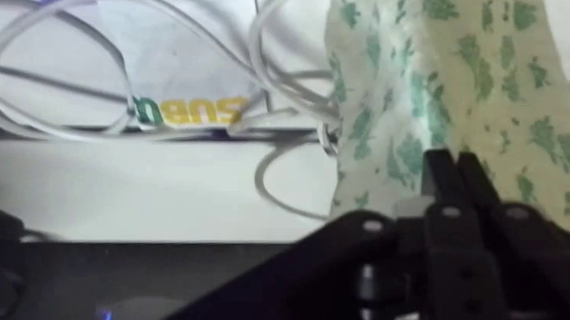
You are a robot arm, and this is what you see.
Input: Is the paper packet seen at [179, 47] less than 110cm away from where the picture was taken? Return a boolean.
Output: True
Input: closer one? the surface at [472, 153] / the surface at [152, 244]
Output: Between the surface at [472, 153] and the surface at [152, 244], the one closer to the camera is the surface at [472, 153].
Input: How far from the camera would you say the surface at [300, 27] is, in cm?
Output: From where the picture was taken, the surface at [300, 27] is about 46.8cm away.
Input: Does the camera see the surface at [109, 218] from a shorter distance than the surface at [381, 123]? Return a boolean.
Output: False
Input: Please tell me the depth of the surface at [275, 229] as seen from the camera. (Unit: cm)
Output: In this image, the depth of the surface at [275, 229] is roughly 65.6cm.
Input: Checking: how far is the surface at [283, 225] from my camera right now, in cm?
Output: The z-distance from the camera to the surface at [283, 225] is 65.1cm.
